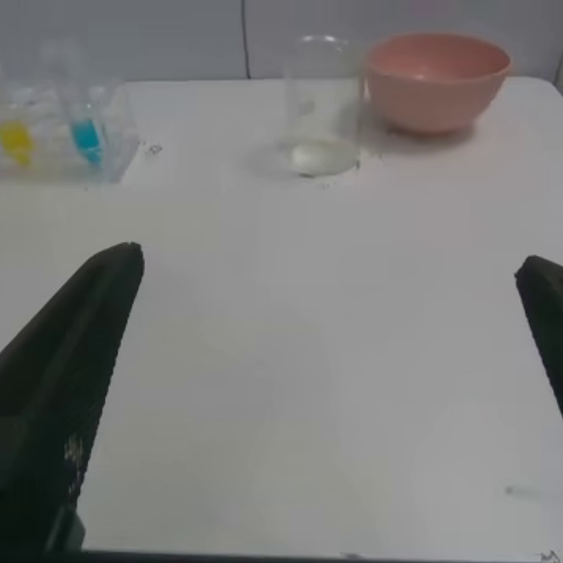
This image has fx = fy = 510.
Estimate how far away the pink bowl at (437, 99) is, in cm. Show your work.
Physical size ≈ 12.4 cm
Opposite edges: (368, 84), (500, 84)
Size in the image = 500 - 368 = 132 px
Distance from the camera = focal length × physical size / size in the image = 510 × 12.4 / 132 = 47.9 cm
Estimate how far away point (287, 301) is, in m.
0.373
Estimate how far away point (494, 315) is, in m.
0.354
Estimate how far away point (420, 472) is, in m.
0.274
